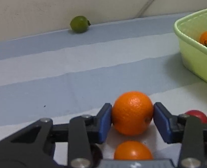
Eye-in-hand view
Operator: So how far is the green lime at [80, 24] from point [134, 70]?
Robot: about 13.1cm
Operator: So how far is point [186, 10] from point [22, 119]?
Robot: about 38.9cm
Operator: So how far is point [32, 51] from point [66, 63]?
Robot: about 6.7cm
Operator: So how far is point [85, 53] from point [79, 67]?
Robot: about 3.2cm
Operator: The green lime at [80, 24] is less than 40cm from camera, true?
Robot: yep
